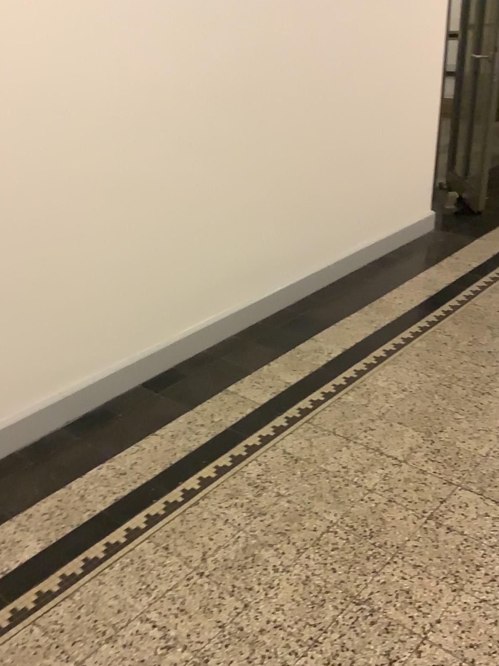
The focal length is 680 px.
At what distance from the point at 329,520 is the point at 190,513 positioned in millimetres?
434

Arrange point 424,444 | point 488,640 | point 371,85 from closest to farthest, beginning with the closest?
point 488,640
point 424,444
point 371,85

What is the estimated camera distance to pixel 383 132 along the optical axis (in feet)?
12.7

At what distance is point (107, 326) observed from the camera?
2.71m

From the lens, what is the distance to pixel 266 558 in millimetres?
1944

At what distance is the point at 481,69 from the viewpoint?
4.40 metres

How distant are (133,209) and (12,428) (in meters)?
0.95

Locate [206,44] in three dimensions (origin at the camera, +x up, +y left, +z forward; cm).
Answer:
(115, 17, 270)

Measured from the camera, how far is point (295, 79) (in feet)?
10.4

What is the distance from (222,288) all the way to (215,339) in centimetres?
24

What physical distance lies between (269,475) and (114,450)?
586 millimetres

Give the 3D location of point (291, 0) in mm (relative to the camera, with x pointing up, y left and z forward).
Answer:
(1474, -187, 3002)

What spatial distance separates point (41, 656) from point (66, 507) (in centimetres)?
56

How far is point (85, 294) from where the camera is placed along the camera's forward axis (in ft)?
8.49

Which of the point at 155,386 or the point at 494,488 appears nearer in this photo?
the point at 494,488

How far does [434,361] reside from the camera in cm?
300

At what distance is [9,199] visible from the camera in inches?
87.9

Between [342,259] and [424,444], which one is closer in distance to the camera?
[424,444]

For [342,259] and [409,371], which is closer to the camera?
[409,371]

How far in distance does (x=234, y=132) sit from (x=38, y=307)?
1182 mm

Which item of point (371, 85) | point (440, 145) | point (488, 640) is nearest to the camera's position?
point (488, 640)

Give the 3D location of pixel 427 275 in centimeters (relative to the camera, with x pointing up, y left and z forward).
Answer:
(33, -102, 390)

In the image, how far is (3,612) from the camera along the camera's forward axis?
5.90 ft
